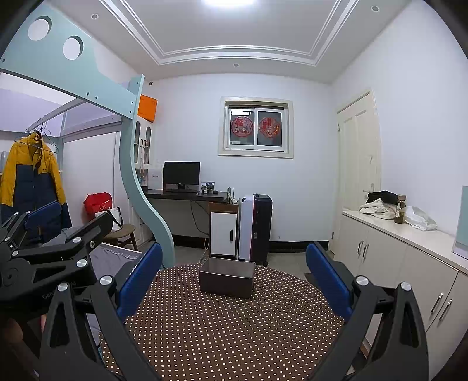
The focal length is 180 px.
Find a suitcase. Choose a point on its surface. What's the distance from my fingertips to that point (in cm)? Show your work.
Where the fingertips would meet: pixel (235, 241), depth ≈ 12.9 cm
Suitcase: pixel (256, 208), depth ≈ 184.6 cm
Ahead = object depth - fingertip depth = 184.6 - 12.9 = 171.7 cm
Right of the fingertips ≈ 22.9 cm
Down from the fingertips ≈ 13.3 cm
Distance = √(ahead² + right² + down²) = √(171.7² + 22.9² + 13.3²) = 173.7 cm
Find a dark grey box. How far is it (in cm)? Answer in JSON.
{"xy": [220, 275], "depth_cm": 42.0}
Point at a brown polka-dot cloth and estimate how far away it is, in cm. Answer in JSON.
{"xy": [192, 333], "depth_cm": 27.5}
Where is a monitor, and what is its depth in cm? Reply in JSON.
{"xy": [182, 173], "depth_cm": 229.6}
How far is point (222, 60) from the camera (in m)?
1.957
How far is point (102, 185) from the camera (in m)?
1.668
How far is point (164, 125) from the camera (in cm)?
237.0
